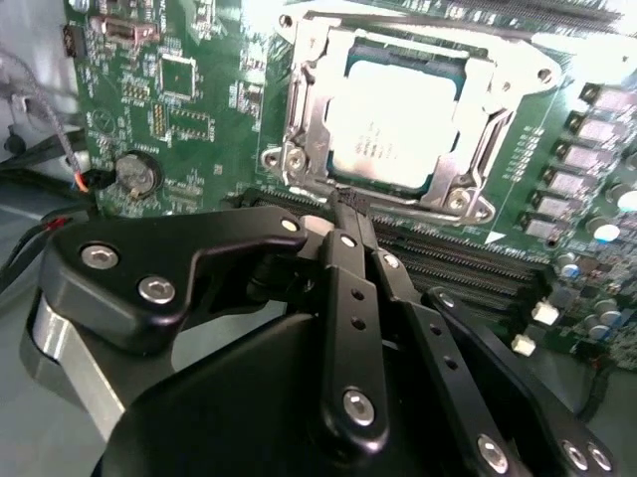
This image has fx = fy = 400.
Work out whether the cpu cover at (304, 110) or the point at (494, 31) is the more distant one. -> cpu cover at (304, 110)
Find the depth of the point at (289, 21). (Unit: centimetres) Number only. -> 14.5
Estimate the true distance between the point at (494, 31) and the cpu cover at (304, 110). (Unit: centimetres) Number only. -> 7.2
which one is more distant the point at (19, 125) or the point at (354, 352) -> point at (19, 125)
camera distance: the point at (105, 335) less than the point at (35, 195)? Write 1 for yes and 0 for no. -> 1
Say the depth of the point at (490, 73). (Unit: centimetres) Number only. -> 13.5
